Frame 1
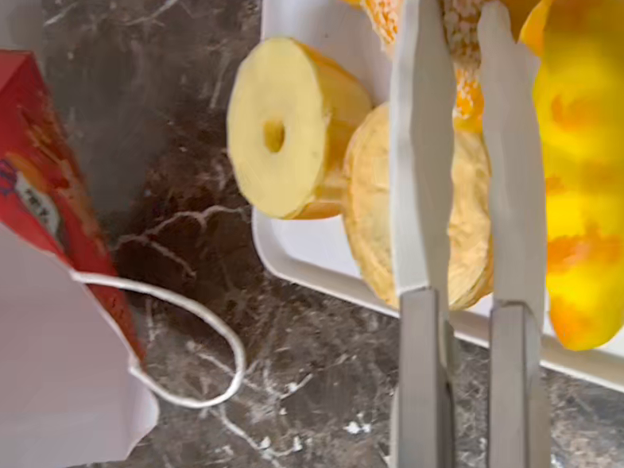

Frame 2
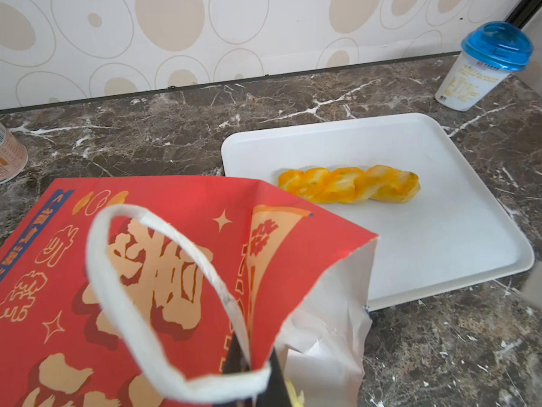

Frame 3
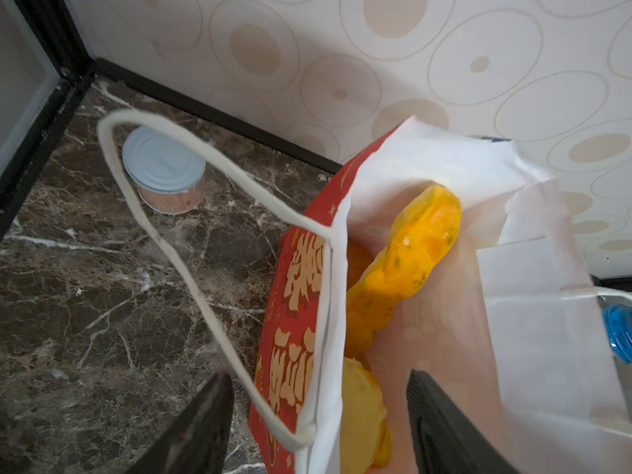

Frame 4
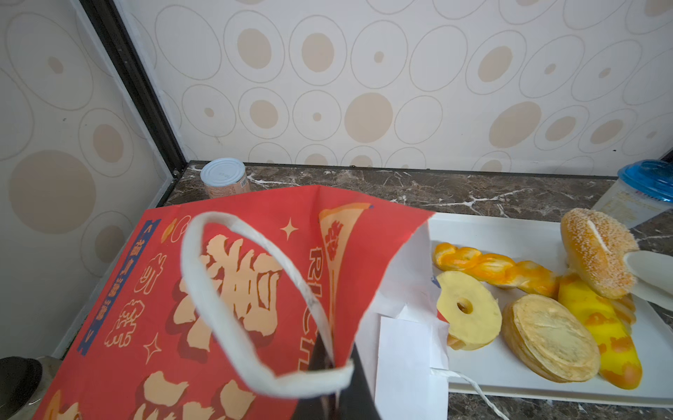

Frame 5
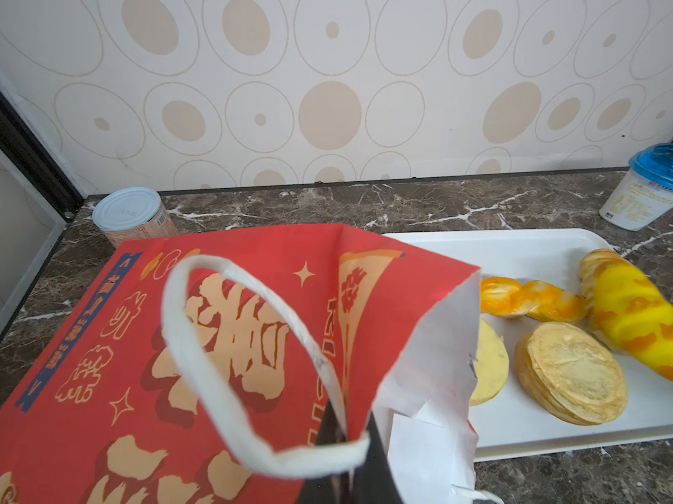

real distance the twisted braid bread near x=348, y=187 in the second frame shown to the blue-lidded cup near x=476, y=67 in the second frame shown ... 31 centimeters
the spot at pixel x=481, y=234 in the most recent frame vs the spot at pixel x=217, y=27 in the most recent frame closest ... the spot at pixel x=217, y=27 in the most recent frame
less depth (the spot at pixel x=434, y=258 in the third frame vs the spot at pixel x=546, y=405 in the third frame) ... the spot at pixel x=546, y=405 in the third frame
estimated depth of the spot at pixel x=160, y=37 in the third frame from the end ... 31 centimeters
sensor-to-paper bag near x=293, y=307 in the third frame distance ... 20 centimeters
